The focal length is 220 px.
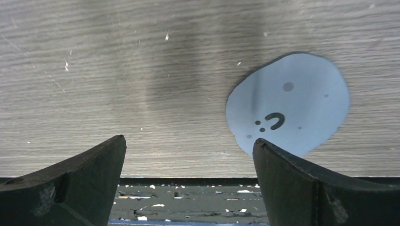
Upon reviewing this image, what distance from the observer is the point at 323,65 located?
14.2 centimetres

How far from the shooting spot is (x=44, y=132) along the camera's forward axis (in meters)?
0.191

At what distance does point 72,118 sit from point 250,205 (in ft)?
0.605

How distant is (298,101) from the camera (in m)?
0.156

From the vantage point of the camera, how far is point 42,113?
0.590 ft

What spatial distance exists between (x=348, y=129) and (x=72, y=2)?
0.683 feet

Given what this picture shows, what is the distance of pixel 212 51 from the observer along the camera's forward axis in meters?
0.142

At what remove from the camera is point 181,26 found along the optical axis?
13.6cm

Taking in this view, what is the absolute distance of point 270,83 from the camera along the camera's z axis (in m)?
0.150

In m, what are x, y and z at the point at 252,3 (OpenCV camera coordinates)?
(0.030, -0.063, 0.126)

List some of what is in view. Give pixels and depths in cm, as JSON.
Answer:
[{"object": "light-blue coaster", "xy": [290, 108], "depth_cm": 15.9}]

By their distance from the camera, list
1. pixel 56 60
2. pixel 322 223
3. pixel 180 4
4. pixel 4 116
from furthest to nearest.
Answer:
pixel 4 116 > pixel 56 60 > pixel 180 4 > pixel 322 223

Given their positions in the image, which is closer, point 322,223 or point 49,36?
point 322,223

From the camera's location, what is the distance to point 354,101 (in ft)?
0.501

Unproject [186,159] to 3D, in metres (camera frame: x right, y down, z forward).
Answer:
(-0.012, 0.041, 0.193)

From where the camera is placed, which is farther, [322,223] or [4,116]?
[4,116]

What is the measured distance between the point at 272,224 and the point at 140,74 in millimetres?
125

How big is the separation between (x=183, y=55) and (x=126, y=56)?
0.128ft
